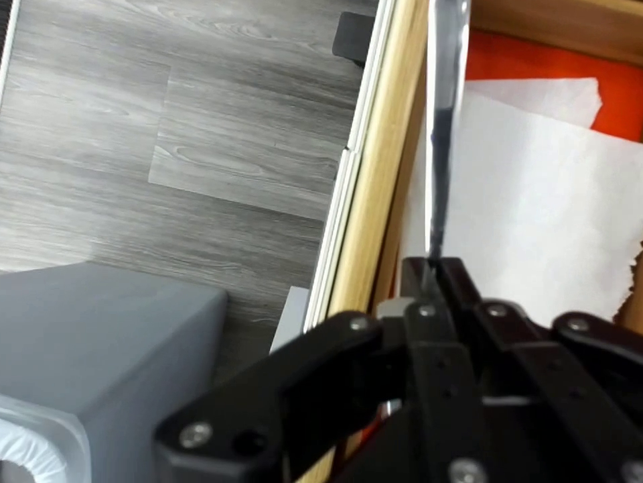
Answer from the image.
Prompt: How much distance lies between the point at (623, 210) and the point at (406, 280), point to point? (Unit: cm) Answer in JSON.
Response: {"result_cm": 17.1}

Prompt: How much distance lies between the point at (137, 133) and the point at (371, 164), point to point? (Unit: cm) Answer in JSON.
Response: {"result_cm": 87.8}

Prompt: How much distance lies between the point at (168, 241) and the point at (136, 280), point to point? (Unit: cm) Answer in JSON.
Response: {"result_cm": 12.0}

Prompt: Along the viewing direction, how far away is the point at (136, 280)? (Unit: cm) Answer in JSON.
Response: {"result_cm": 89.2}

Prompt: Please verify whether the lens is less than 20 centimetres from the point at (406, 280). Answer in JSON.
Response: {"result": true}

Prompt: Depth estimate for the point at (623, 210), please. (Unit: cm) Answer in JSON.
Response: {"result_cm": 25.7}

